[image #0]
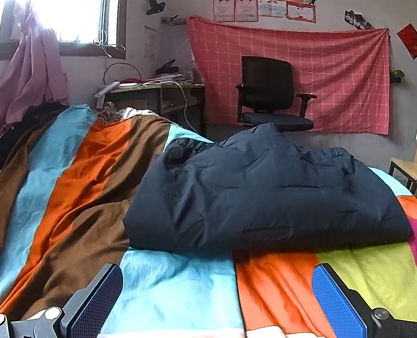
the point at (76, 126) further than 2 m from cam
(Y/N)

N.

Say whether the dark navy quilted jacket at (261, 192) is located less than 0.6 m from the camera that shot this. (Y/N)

Y.

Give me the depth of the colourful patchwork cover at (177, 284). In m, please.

0.286 m.

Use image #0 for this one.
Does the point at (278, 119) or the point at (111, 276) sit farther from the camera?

The point at (278, 119).

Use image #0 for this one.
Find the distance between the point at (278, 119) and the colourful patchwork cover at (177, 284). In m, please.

1.429 m.

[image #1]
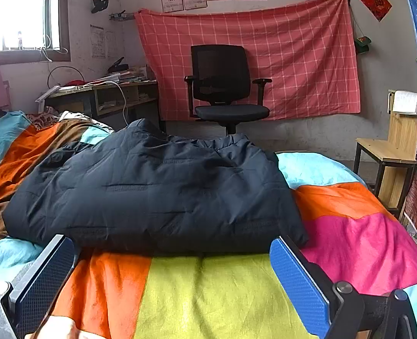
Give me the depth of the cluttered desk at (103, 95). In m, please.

1.092 m.

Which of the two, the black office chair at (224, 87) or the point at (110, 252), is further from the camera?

The black office chair at (224, 87).

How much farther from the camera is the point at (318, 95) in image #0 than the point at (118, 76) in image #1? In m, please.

0.339 m.

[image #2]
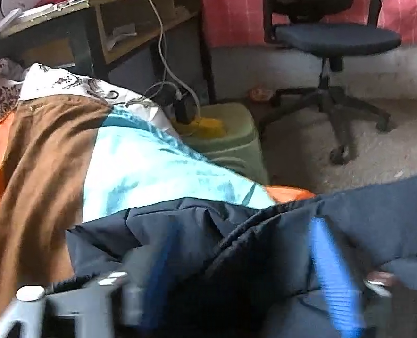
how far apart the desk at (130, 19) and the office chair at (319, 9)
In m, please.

0.940 m.

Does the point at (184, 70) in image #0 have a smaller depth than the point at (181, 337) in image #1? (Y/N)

N.

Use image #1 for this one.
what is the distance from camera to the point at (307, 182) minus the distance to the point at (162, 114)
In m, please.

-1.434 m.

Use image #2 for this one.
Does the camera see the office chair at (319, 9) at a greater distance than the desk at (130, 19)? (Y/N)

Y.

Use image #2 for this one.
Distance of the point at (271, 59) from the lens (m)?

1.494 m.

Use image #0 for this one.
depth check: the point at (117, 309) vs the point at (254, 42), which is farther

The point at (254, 42).

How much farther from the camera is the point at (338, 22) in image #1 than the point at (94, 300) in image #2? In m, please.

1.461 m.

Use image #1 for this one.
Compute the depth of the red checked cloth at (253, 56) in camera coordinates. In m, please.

1.758 m.

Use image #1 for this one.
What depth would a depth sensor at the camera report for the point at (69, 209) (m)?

0.305 m.

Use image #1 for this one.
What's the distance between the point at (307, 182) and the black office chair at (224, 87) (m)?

1.359 m.

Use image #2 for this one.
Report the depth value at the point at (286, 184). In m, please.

1.041 m.

